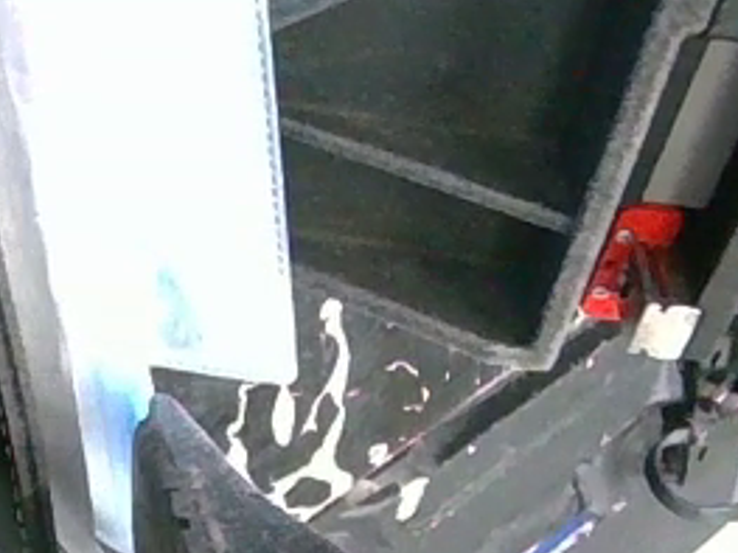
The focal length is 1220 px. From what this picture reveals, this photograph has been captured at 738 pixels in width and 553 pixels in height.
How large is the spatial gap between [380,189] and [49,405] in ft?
0.183

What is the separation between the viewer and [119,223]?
0.136 meters

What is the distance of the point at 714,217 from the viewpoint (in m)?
0.160

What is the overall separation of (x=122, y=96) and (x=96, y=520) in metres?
0.054

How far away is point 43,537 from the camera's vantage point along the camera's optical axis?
0.143 m

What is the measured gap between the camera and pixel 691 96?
0.150 m

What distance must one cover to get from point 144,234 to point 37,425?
0.026 metres

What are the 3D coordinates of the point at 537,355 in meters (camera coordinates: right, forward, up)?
(0.021, 0.170, -0.010)

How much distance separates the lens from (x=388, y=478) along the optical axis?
1.080ft

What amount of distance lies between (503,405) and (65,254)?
24.2 centimetres

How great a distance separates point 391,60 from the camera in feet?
0.512

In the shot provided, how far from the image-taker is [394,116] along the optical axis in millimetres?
161

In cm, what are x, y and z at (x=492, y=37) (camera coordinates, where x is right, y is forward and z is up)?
(1.4, 15.2, 2.8)

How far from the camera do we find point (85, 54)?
0.406ft

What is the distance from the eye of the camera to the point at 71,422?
14.2cm

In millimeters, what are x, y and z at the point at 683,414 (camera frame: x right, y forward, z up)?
(100, 442, -46)

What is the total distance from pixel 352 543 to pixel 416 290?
0.558 ft
